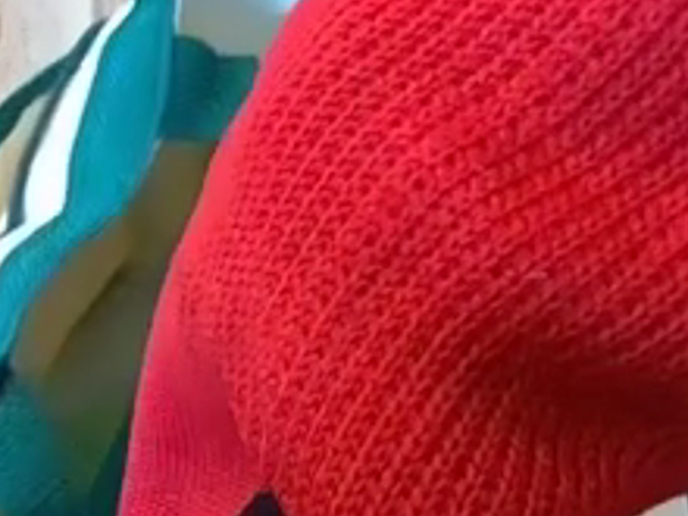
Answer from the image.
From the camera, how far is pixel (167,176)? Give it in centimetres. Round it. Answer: 21 centimetres
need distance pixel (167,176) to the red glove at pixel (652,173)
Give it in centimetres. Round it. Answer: 15 centimetres
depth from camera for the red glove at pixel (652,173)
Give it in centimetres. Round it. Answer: 7 centimetres
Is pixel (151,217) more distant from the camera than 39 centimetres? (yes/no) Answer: No
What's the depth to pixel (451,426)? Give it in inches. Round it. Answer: 3 inches
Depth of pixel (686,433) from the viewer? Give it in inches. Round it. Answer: 3 inches
